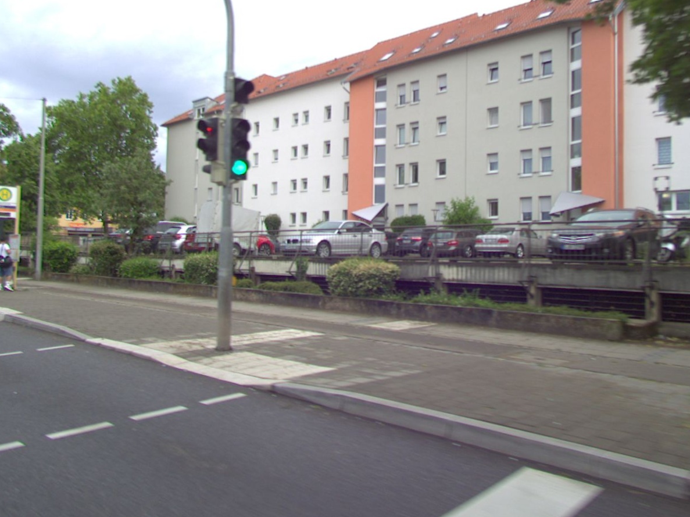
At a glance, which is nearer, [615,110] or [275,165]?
[615,110]

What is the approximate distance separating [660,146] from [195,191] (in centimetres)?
4050

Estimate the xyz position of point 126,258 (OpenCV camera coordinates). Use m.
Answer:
(-9.17, -0.01, 24.71)

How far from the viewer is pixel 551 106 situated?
3143 centimetres

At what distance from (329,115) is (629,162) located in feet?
73.6

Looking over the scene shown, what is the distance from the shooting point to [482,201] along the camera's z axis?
34313mm

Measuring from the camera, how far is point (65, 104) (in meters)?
59.1

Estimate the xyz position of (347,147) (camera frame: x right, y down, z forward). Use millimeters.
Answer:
(261, -8176, 43495)

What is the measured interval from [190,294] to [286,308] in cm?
478

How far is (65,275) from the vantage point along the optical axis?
28952 mm

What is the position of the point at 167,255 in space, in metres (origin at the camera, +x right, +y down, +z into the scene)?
(-7.44, -0.12, 24.67)

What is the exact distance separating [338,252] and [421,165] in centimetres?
2175

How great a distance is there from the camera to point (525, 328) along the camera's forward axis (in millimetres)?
11513

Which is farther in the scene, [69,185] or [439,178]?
[69,185]

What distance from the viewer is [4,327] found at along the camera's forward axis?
1085 centimetres

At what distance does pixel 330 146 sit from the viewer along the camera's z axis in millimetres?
44199

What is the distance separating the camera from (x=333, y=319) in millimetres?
13483

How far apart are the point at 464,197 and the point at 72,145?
36.4 meters

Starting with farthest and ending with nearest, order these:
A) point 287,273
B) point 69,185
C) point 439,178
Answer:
1. point 69,185
2. point 439,178
3. point 287,273

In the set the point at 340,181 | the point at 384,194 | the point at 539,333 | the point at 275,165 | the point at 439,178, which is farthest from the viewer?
the point at 275,165

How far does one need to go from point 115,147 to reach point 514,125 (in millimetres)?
39530

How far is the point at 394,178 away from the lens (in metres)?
38.8

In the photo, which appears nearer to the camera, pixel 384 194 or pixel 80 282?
pixel 80 282
